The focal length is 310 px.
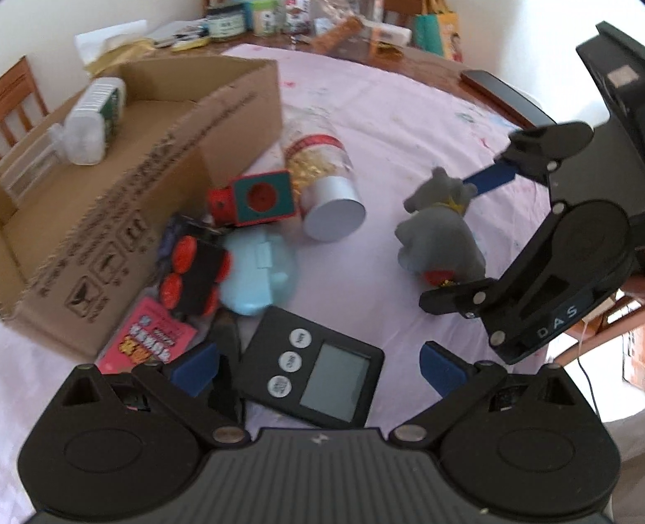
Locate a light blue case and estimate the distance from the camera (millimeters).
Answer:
[257,274], 166 millimeters

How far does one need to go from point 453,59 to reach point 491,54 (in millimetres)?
527

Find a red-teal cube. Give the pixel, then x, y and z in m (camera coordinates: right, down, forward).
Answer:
[261, 199], at (-0.034, -0.035, 0.169)

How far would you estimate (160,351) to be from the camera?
15.1cm

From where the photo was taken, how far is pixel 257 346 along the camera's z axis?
0.15 metres

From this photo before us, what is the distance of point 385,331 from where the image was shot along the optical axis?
172 millimetres

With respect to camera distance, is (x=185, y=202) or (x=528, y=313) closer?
(x=528, y=313)

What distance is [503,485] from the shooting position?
3.7cm

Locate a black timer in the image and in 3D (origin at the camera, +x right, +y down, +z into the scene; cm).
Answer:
(315, 377), at (-0.3, 5.7, 14.5)

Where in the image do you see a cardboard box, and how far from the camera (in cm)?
(116, 191), 12.9 cm

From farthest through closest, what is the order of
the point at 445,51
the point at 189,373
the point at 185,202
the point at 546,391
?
the point at 445,51 → the point at 185,202 → the point at 189,373 → the point at 546,391

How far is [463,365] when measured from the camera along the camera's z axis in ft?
0.32

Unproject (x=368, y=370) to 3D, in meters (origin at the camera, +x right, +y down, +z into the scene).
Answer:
(0.024, 0.056, 0.152)

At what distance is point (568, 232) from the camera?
0.351ft

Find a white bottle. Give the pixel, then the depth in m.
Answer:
(95, 117), 0.202 m

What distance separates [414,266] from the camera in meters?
0.16

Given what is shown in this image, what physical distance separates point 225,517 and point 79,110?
31.5 cm

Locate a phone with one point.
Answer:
(497, 92)

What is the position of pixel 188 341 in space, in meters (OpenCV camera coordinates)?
(-0.074, 0.043, 0.156)

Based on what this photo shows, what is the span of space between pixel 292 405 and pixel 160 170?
0.14 m

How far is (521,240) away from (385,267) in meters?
0.12

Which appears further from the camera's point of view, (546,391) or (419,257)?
(419,257)

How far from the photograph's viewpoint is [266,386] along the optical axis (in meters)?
0.14
